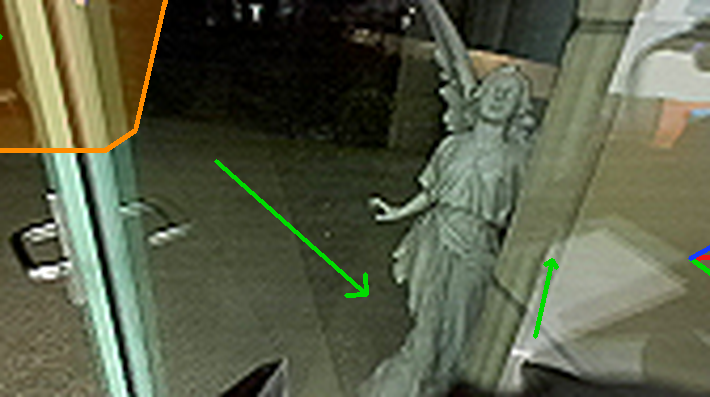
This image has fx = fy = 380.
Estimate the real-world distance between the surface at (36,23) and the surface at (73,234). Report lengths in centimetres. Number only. 33.7
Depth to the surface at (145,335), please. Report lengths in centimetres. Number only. 97.0
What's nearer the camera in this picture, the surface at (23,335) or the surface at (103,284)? surface at (103,284)
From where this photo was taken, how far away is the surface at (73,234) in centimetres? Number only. 65.9
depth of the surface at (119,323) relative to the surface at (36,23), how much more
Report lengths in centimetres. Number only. 36.4
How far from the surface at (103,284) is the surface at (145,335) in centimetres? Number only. 26.5
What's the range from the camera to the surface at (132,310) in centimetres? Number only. 89.7
